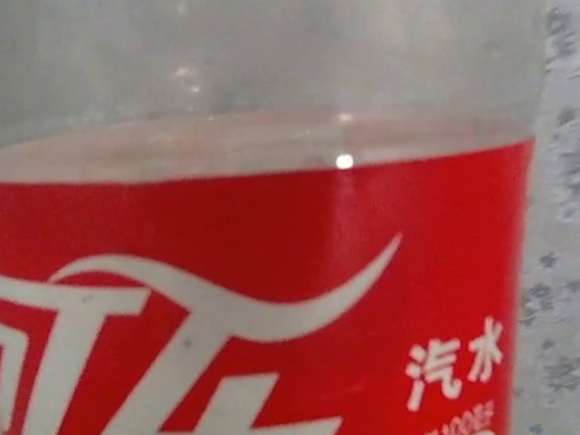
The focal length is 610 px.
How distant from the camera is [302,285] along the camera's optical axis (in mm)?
47

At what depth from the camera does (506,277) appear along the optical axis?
0.059 metres

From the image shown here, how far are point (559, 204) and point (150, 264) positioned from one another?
40.7cm

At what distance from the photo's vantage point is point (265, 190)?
0.046m

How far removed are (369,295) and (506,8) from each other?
311 mm

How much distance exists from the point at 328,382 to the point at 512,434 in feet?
1.905

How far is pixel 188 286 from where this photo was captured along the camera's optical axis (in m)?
0.047

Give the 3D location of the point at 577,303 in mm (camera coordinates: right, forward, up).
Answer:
(215, 454, -65)

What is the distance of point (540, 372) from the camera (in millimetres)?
505

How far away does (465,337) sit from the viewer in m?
0.054

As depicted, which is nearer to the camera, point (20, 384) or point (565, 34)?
point (20, 384)

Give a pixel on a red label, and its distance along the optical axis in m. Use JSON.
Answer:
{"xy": [246, 362], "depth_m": 0.048}

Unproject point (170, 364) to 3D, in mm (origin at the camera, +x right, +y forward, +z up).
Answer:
(-9, 48, -12)

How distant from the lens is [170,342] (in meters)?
0.048

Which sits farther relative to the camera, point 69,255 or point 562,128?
point 562,128

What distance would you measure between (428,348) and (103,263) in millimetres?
28

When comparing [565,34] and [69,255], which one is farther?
[565,34]

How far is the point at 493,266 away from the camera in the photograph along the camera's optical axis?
56mm
